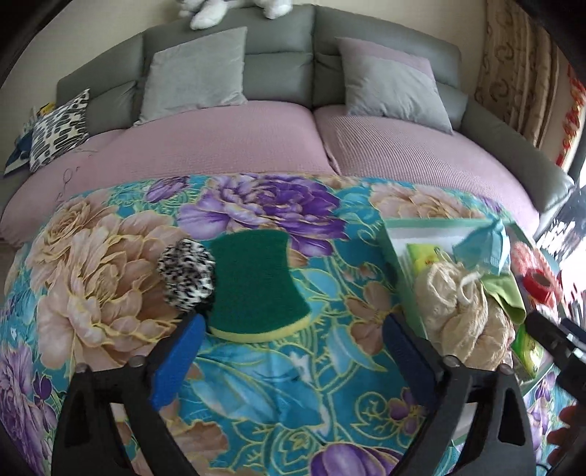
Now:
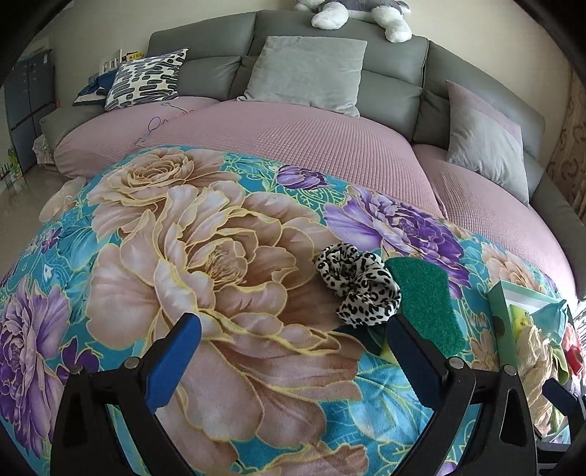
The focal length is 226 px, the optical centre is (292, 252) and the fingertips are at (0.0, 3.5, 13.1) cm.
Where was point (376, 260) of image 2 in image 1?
[192, 247]
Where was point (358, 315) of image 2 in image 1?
[174, 302]
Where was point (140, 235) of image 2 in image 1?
[57, 282]
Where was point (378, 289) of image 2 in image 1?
[192, 274]
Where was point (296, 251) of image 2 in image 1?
[152, 258]
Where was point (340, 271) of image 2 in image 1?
[174, 265]
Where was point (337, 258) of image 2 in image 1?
[171, 255]
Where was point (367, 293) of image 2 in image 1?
[184, 280]
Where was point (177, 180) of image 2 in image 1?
[78, 227]
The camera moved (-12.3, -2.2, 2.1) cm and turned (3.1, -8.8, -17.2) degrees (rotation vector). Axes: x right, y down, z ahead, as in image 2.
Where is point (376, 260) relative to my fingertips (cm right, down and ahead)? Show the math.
Match in image 1: (192, 247)
Lens distortion: too large to triangulate
Estimated depth ≈ 17.5 cm
Right of the camera ≈ 6.9 cm
Down from the camera ≈ 0.7 cm
From the fingertips = (right, down, depth) - fingertips = (6.9, 0.7, 17.5) - (0.0, 3.5, 13.1) = (6.9, -2.8, 4.4) cm
Would closing now pinch that exact spot? no
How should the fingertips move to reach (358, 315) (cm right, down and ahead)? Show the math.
Match in image 1: (174, 302)
Lens distortion: too large to triangulate
Estimated depth ≈ 14.9 cm
Right of the camera ≈ 4.7 cm
Down from the camera ≈ 4.5 cm
From the fingertips = (right, down, depth) - fingertips = (4.7, 4.5, 14.9) - (0.0, 3.5, 13.1) = (4.7, 1.0, 1.8) cm
Would closing now pinch that exact spot? maybe
